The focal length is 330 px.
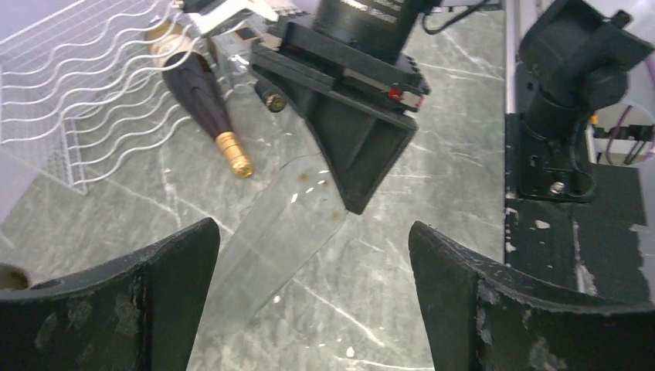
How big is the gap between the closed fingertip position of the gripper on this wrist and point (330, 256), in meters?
0.229

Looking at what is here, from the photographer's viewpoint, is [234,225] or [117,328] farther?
[234,225]

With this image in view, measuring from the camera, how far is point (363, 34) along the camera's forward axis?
17.5 centimetres

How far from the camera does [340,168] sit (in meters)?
0.216

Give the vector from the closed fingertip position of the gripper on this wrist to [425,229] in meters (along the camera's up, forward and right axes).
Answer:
(0.001, -0.022, 0.044)

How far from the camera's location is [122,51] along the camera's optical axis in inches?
21.26

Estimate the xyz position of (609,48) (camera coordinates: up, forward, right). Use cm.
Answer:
(10.8, 25.7, 22.0)

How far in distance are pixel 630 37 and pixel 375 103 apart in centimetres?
22.2

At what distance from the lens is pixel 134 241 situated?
43.9cm

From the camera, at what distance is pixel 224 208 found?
0.434 meters

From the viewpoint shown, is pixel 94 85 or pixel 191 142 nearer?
pixel 191 142

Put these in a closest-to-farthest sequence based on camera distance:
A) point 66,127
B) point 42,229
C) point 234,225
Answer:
point 234,225 < point 42,229 < point 66,127

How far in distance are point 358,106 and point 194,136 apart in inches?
15.74

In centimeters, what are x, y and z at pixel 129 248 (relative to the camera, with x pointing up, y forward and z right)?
(-8.0, 43.5, -25.9)

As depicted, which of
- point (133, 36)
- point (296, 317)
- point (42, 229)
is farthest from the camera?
point (133, 36)

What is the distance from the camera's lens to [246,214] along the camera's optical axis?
16.61 inches

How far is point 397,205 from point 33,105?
1.917 ft

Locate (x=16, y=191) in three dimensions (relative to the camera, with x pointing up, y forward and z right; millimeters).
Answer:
(-6, 525, -494)

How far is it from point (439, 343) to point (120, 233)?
466mm

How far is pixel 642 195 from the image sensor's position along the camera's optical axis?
12.92 inches

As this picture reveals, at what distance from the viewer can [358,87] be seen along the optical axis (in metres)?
0.186

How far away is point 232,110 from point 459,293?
49.1 centimetres

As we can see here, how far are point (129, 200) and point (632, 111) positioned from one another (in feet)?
2.122

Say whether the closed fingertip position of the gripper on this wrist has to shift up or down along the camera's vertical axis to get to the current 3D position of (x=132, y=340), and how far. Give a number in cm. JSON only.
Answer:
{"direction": "down", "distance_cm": 2.1}

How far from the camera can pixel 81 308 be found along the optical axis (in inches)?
2.59

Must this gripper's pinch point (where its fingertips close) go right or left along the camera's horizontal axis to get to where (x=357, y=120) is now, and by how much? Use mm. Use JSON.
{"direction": "right", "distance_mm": 24}
